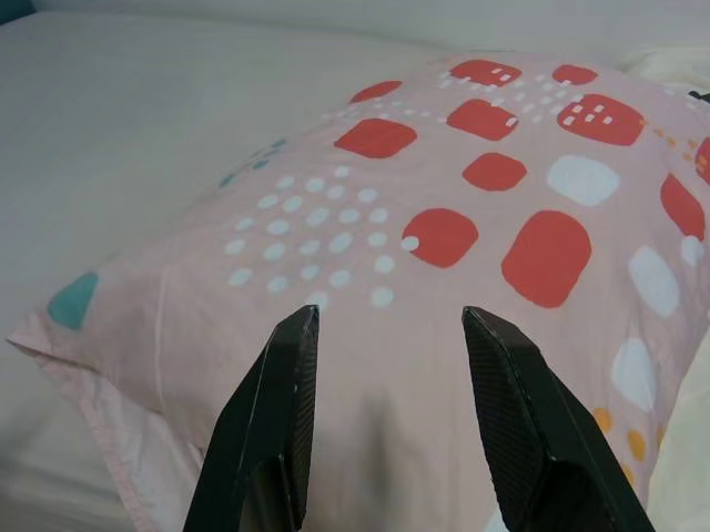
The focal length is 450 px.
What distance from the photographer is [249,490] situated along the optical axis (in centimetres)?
6.4

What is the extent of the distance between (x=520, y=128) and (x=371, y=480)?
11.04 inches

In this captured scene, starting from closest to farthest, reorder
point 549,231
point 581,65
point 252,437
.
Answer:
point 252,437
point 549,231
point 581,65

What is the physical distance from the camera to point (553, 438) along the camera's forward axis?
0.232ft

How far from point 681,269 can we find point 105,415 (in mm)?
415

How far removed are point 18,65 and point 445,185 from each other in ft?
2.81

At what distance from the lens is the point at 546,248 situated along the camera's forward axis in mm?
272

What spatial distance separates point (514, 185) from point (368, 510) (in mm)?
219

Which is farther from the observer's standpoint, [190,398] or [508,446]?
[190,398]

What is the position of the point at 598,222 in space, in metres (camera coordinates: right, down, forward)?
(0.158, -0.025, 0.290)

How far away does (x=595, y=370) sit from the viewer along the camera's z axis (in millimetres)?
241

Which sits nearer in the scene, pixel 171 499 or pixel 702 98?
pixel 171 499

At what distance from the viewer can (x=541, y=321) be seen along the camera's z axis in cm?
24.7

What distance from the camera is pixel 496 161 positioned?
324mm

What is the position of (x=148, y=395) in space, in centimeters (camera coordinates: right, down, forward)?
(-12.8, 8.2, 27.5)

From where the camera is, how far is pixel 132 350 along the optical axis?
0.927 feet

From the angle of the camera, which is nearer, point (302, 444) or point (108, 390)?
point (302, 444)

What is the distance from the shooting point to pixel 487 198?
29.8cm

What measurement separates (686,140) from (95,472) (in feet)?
1.73

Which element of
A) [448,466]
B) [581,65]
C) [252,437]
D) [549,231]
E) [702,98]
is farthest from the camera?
[702,98]

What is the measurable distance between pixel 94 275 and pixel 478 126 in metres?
0.30

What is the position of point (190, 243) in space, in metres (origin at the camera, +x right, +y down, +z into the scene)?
(-0.112, -0.012, 0.303)

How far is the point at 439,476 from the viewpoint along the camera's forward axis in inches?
8.15
